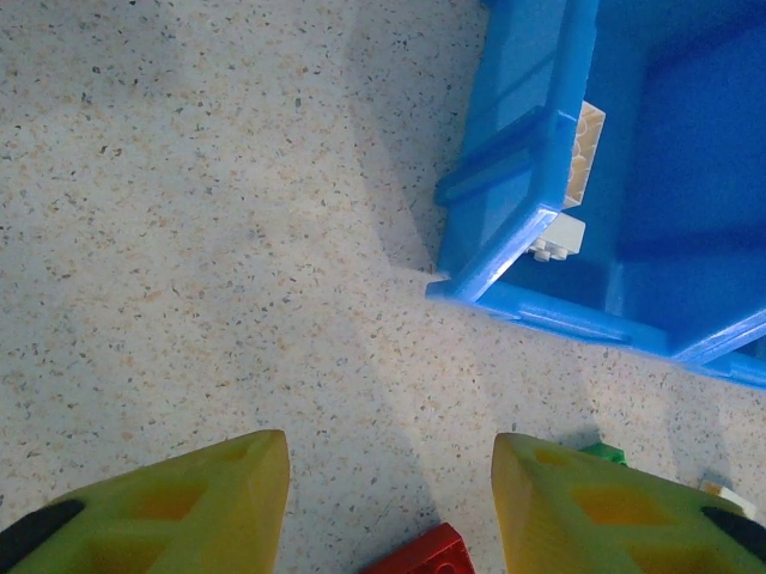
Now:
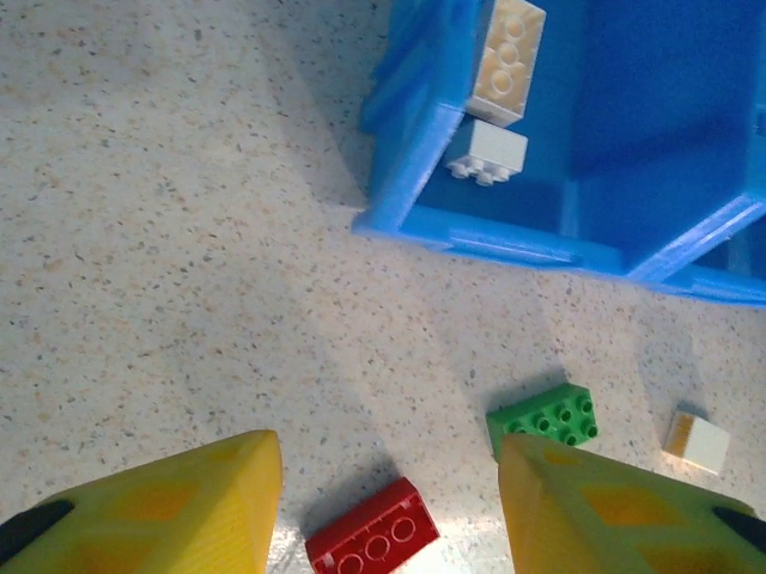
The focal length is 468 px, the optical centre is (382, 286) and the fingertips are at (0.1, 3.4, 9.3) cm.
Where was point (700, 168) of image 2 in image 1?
[746, 267]
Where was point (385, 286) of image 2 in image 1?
[441, 337]
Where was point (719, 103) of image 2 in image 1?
[759, 211]
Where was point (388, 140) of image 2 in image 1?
[465, 217]
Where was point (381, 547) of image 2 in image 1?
out of view
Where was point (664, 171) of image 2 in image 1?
[711, 266]
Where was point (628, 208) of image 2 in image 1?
[674, 293]
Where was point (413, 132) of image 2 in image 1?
[509, 223]
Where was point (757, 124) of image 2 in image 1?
out of view
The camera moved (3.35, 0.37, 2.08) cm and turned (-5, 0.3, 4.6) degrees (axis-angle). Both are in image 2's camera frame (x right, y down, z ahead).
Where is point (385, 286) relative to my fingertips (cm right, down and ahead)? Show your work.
In image 1: (441, 337)
Lens distortion: small
With the camera's turn undone = (441, 337) rotated by (5, -0.3, -4.6) degrees = (440, 291)
Disparity in x = 440 − 385 = 55 px
Pixels from centre = 440 − 382 = 58 px
Depth = (focal length × move right − pixels from centre × move ahead) ÷ disparity = (468 × 3.35 − 58 × 2.08) ÷ 55 = (1567.8 − 120.64) ÷ 55 = 1447.16 ÷ 55 = 26.3 cm
Right of the camera = (x − centre x) × depth ÷ focal length = (385 − 382) × 26.3 ÷ 468 = 0.2 cm
Down from the camera = (y − centre y) × depth ÷ focal length = (286 − 286) × 26.3 ÷ 468 = 0.0 cm
From the fingertips = (right, down, depth) − fingertips = (0.2, 0.0, 26.3) − (0.1, 3.4, 9.3) = (0.1, -3.4, 17.0) cm
Would closing now pinch that exact spot? no
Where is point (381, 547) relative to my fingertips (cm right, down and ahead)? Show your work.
In image 1: out of view, so can't triangulate
Depth ≈ 24.0 cm
Right of the camera ≈ -0.1 cm
Down from the camera ≈ 13.6 cm
From the fingertips = (right, down, depth) − fingertips = (-0.1, 13.6, 24.0) − (0.1, 3.4, 9.3) = (-0.2, 10.2, 14.7) cm
Would closing now pinch that exact spot? no
